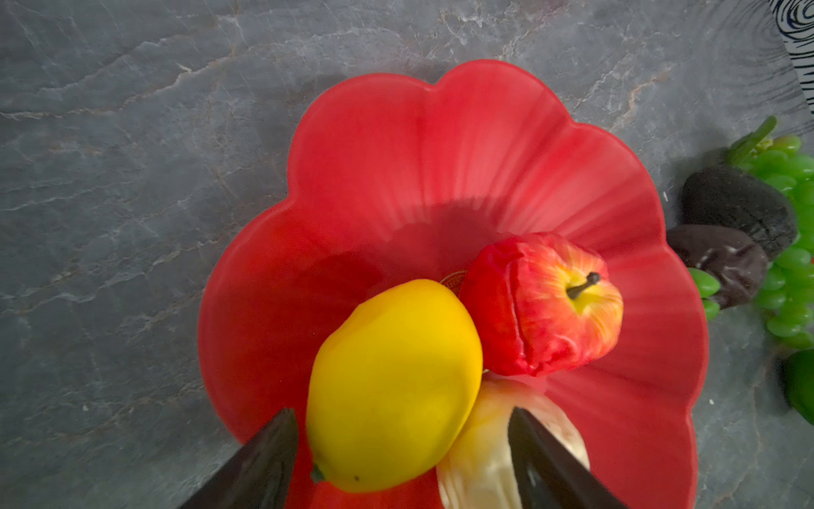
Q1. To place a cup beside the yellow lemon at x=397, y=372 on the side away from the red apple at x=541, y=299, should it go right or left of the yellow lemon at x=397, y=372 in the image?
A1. left

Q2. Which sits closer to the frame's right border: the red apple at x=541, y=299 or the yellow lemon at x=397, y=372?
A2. the red apple

